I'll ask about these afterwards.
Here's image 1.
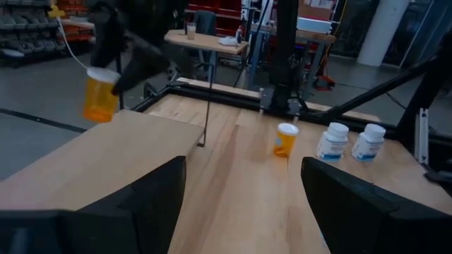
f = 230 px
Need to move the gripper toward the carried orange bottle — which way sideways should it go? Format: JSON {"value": "left"}
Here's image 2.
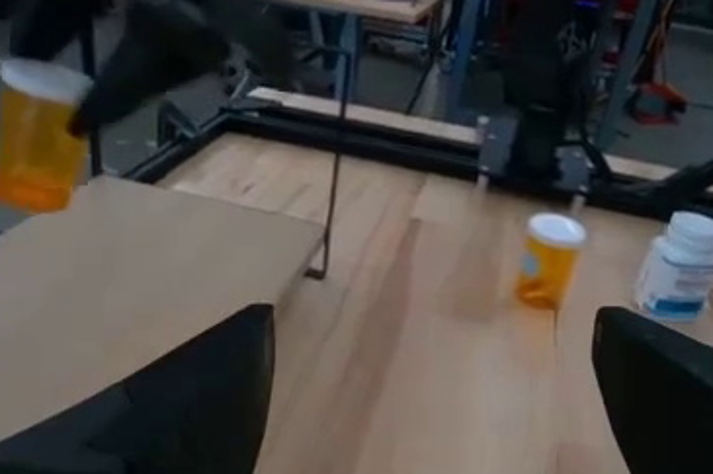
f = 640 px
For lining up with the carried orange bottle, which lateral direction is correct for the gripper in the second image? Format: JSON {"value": "left"}
